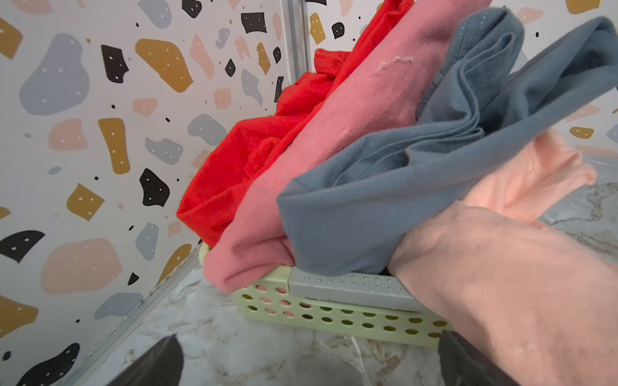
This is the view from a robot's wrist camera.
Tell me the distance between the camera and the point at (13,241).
Approximately 20.1 centimetres.

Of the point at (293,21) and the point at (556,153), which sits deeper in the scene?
The point at (293,21), by depth.

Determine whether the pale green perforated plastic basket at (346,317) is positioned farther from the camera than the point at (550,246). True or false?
true

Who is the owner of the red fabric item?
The photograph does not indicate who owns the red fabric item.

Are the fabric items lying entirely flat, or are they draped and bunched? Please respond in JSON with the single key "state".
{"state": "draped and bunched"}

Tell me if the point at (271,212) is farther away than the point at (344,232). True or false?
true

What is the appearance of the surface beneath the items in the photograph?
The surface is pale and has a marble-like pattern.

